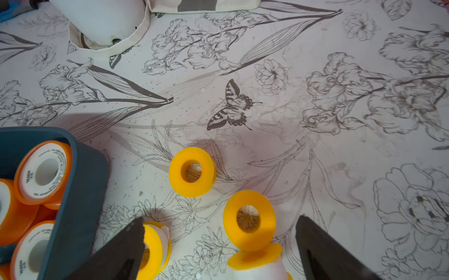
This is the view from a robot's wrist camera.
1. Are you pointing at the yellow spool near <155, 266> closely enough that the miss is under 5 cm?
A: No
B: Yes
A
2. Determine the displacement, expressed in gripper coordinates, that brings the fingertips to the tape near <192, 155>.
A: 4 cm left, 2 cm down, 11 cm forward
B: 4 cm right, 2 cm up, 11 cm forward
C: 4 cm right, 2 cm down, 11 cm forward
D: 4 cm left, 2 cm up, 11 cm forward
A
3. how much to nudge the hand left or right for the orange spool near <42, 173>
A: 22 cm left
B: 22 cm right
A
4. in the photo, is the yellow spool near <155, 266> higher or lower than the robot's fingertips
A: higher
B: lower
B
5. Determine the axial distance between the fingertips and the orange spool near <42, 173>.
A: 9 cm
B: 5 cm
A
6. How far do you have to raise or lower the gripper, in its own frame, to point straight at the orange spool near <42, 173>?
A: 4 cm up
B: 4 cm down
B
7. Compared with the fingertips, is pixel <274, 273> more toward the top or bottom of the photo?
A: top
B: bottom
B
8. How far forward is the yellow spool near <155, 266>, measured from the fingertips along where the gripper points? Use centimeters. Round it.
3 cm
